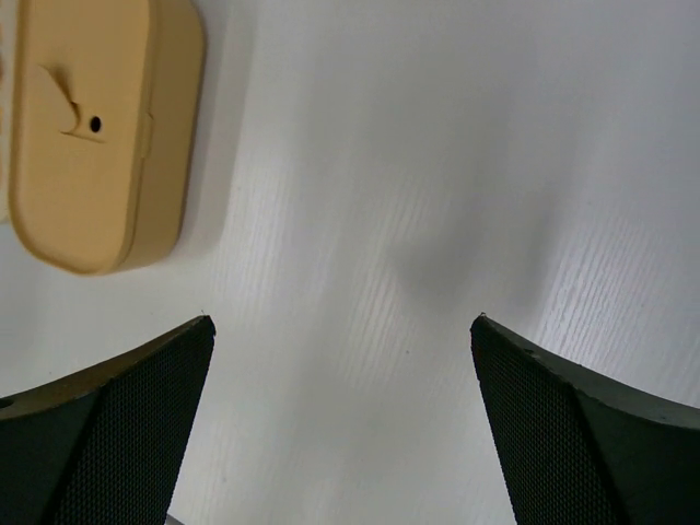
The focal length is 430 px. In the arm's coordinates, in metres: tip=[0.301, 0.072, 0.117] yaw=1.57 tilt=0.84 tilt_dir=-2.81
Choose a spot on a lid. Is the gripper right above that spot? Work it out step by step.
Lid: pixel (83, 65)
Going straight down, the gripper lands at: (403, 286)
Error right in the picture ~ -0.181 m
Error up in the picture ~ 0.127 m
Picture right, in the arm's axes = (cos(yaw), sin(yaw)) = (cos(1.57), sin(1.57)) = (0.001, 1.000)
Picture up, in the arm's axes = (-sin(yaw), cos(yaw)) = (-1.000, 0.001)
Move = error right * picture right + error up * picture up = -0.181 * (0.001, 1.000) + 0.127 * (-1.000, 0.001) = (-0.127, -0.181) m
Goal = tip + move = (0.301, 0.072) + (-0.127, -0.181) = (0.174, -0.109) m
Distance to move = sqrt((-0.127)**2 + (-0.181)**2) = 0.221 m
Lined up (within 0.02 m)? 0.221 >= 0.02, so no
